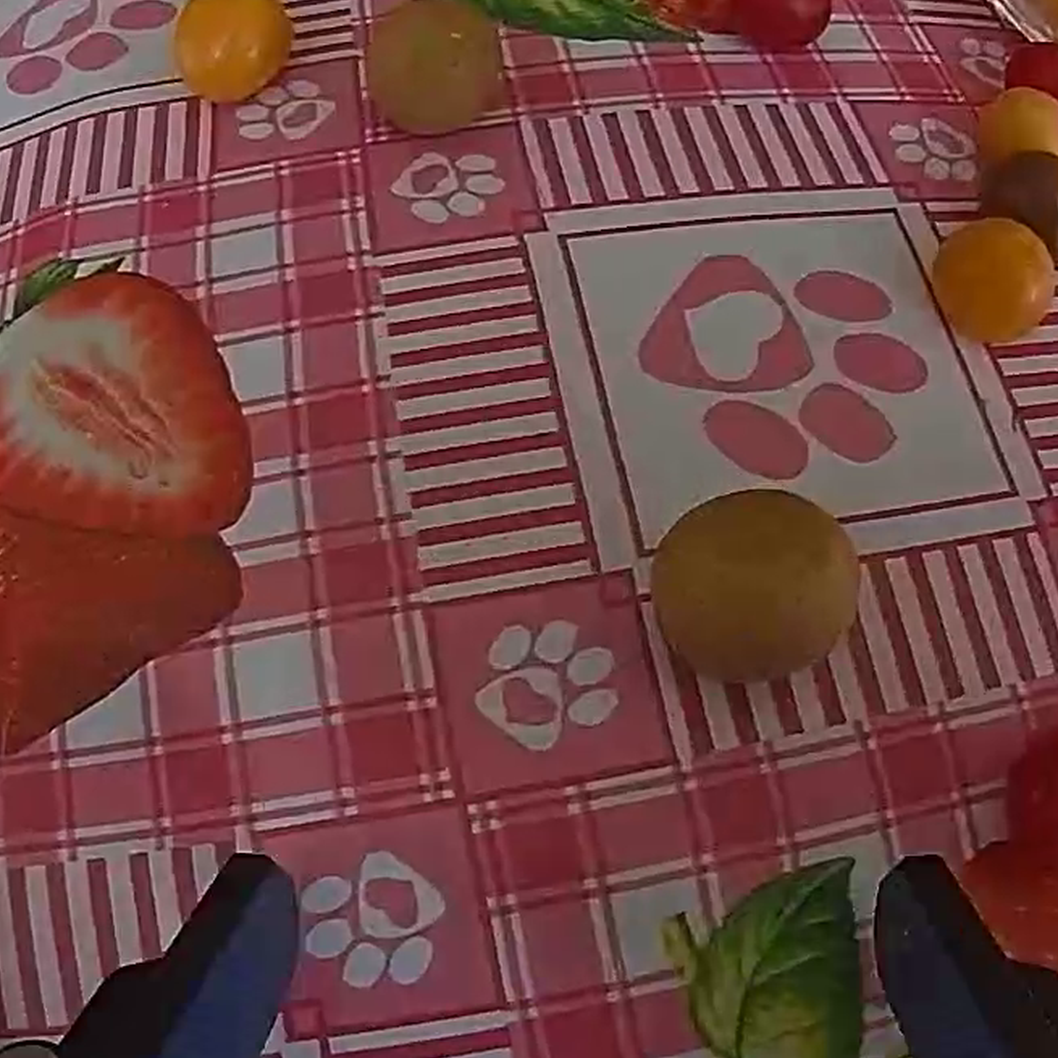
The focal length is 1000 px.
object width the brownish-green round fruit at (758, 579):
0.027 m
